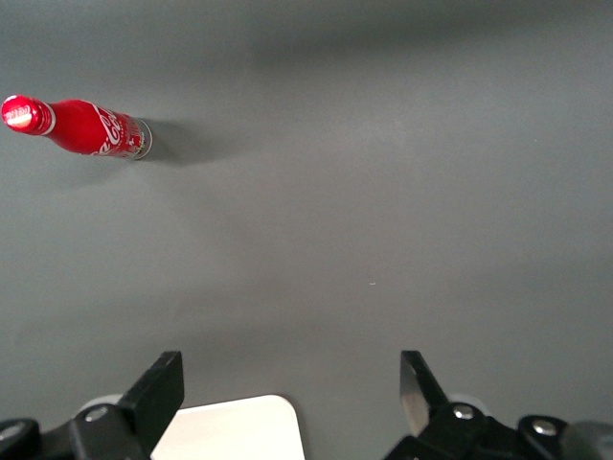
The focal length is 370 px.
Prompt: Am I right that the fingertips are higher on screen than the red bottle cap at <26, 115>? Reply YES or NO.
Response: NO.

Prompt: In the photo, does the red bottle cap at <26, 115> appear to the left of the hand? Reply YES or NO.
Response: YES.

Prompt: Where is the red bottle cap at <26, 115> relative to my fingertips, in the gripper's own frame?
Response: Left by 21.3 cm / up by 12.5 cm / forward by 14.6 cm.

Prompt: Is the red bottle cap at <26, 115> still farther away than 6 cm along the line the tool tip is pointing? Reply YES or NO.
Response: YES.

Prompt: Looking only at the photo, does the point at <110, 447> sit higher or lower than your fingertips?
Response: Lower.

